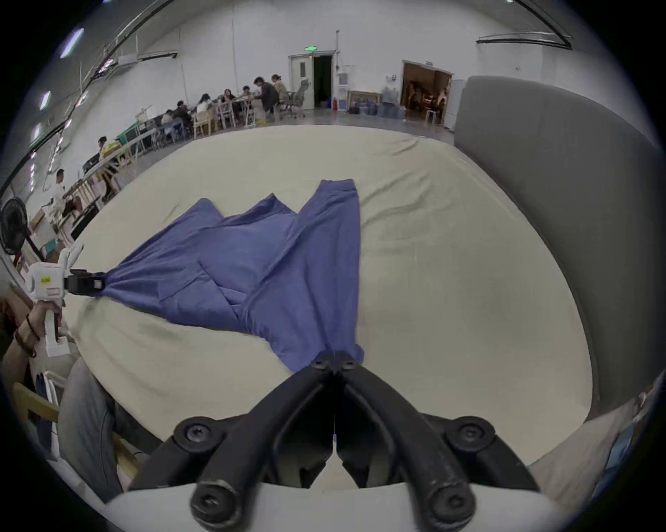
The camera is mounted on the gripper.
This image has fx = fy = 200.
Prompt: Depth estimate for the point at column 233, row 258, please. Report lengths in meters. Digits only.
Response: 0.310

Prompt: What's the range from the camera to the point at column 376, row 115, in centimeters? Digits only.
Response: 462.9

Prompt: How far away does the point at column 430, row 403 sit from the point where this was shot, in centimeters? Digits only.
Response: 18.1

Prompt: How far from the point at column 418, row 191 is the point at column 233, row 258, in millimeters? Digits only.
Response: 478

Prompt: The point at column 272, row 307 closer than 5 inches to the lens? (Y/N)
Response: N

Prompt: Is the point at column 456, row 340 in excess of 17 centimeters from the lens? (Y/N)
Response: Y

